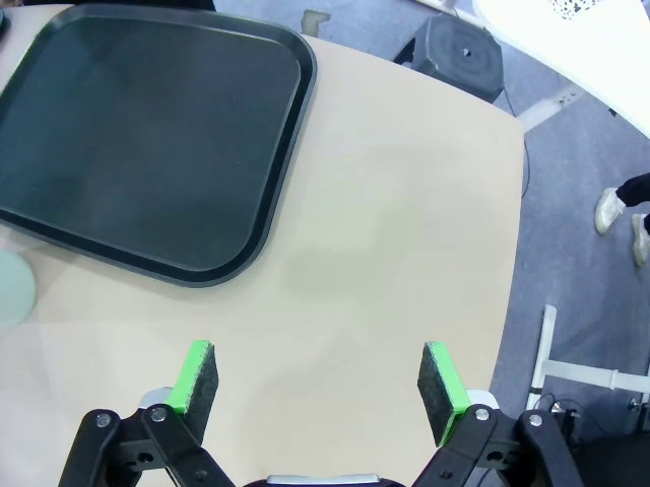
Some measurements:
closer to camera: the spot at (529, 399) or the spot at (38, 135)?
I'd say the spot at (38, 135).

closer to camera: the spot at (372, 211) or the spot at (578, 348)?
I'd say the spot at (372, 211).

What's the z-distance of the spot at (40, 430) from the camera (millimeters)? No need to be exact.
About 248 mm from the camera.

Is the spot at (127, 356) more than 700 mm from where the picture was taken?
no

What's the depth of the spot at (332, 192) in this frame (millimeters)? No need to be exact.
Its depth is about 327 mm.

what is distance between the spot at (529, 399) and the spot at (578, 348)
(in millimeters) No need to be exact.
Straight line: 346 mm.

